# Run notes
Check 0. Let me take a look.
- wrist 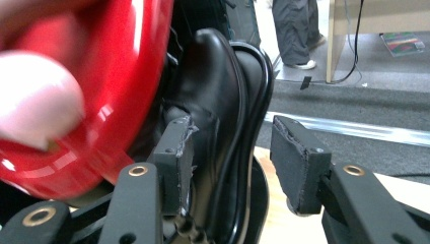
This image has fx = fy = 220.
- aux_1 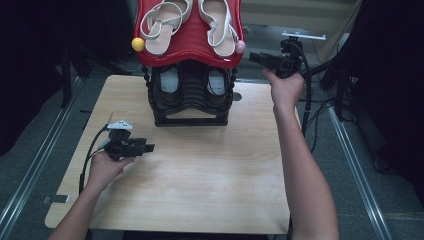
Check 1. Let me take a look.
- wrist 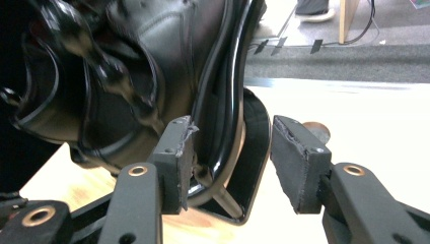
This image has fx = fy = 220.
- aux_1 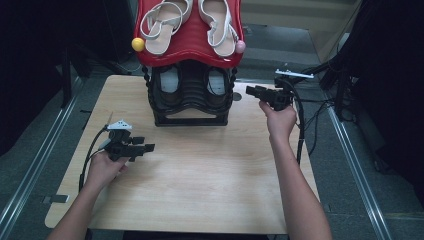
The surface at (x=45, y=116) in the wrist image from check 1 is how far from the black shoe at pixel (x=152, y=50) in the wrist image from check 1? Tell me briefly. It comes to 6.2 in.
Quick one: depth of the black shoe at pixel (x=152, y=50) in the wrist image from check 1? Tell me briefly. 6.5 in.
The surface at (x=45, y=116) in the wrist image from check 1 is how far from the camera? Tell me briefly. Roughly 9.1 in from the viewpoint.
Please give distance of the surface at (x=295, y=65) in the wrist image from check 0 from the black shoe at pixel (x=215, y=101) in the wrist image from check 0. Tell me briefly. About 64.1 in, straight-line.
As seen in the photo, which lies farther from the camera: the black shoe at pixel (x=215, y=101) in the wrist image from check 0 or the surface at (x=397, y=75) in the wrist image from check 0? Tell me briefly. The surface at (x=397, y=75) in the wrist image from check 0 is farther.
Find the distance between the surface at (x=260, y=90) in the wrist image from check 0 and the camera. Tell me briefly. That's 10.5 in.
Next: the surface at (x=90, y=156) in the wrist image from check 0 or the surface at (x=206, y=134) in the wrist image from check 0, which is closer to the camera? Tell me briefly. The surface at (x=90, y=156) in the wrist image from check 0, it seems.
